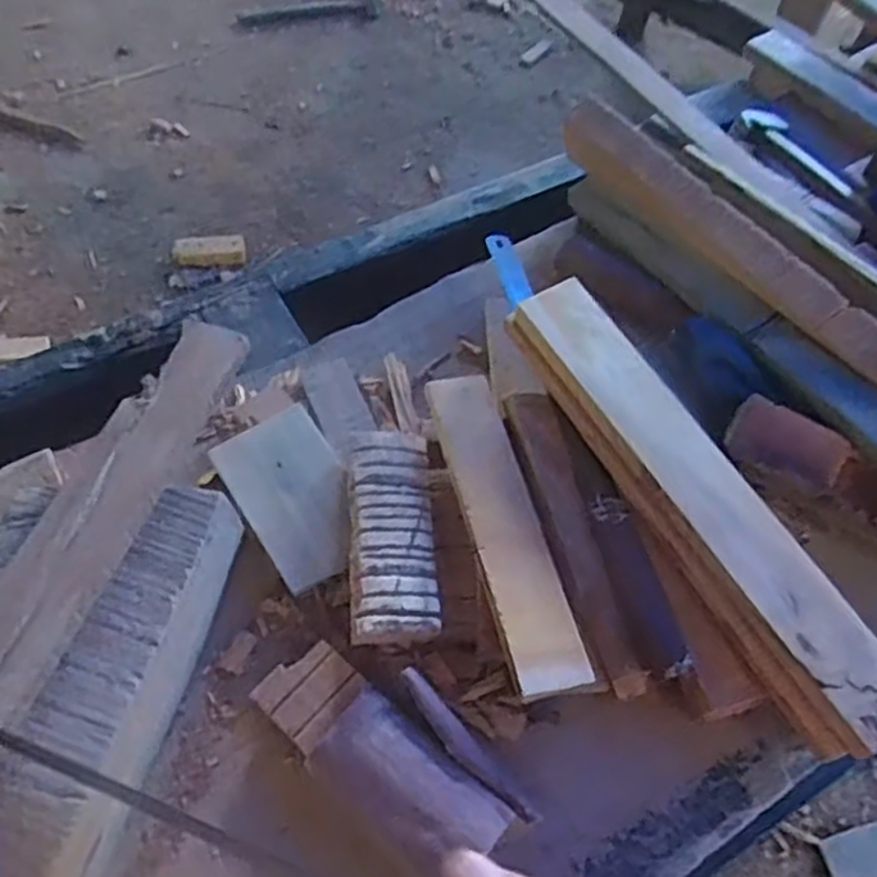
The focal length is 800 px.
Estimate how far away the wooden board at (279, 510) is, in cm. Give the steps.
Endpoints: (255, 425), (344, 571)
Real span ≈ 10.7 cm
Span in the image = √((344 - 255)² + (571 - 425)²) = 171 px
Distance = focal length × real span / span in the image = 800 × 10.7 / 171 = 50.1 cm
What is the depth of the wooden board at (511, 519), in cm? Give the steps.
Endpoints: (454, 379), (560, 693)
Real span ≈ 19.5 cm
Span in the image = √((560 - 454)² + (693 - 379)²) = 331 px
Distance = focal length × real span / span in the image = 800 × 19.5 / 331 = 47.1 cm
